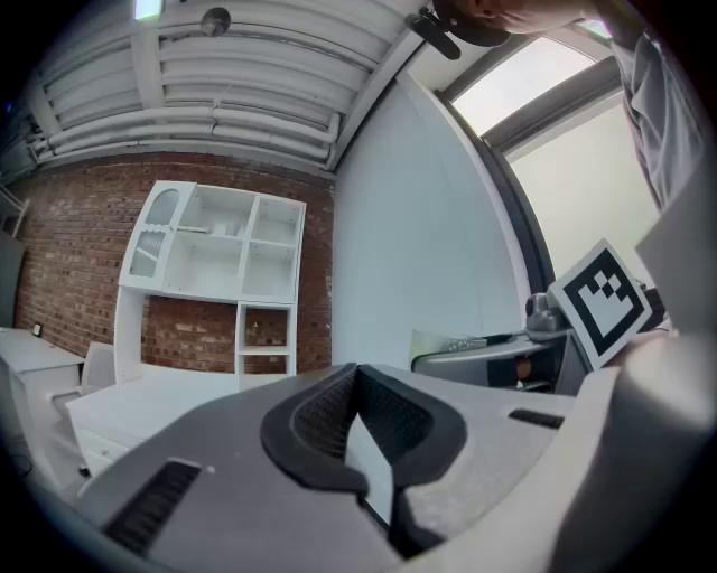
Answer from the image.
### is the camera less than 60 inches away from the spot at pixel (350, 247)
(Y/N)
Y

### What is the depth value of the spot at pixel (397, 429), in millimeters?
It's about 68 millimeters away.

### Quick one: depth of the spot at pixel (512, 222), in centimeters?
About 46.7 centimeters.

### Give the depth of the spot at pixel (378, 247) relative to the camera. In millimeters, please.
The depth is 853 millimeters.

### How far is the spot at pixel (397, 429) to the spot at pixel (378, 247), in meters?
They're about 0.832 meters apart.

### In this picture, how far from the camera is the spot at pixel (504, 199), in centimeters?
49.4 centimeters, roughly.

